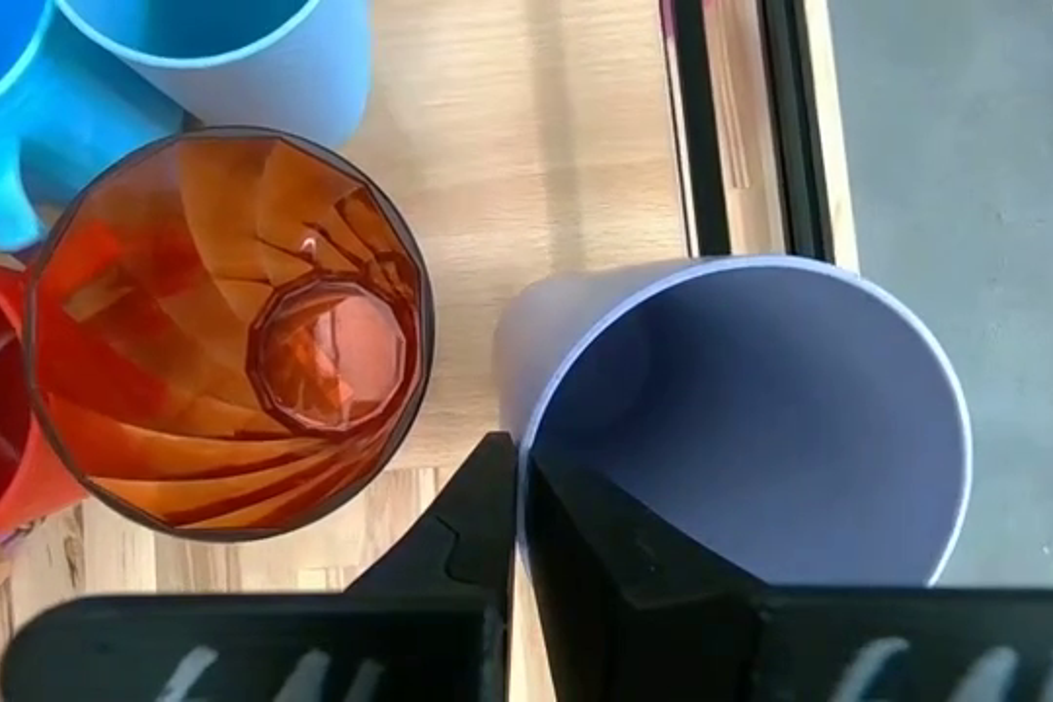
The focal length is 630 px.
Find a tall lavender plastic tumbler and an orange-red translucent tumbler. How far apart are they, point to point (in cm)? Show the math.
Tall lavender plastic tumbler: pixel (736, 381), depth ~ 14.8 cm
Orange-red translucent tumbler: pixel (229, 332), depth ~ 22.1 cm
Difference in the image plane ~ 14.7 cm
Depth difference = 22.1 - 14.8 = 7.3 cm
Distance = sqrt(difference in the image plane**2 + depth difference**2) = sqrt(14.7**2 + 7.3**2) = 16.4 cm
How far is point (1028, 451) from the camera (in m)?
1.250
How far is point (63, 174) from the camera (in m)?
0.196
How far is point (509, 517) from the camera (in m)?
0.074
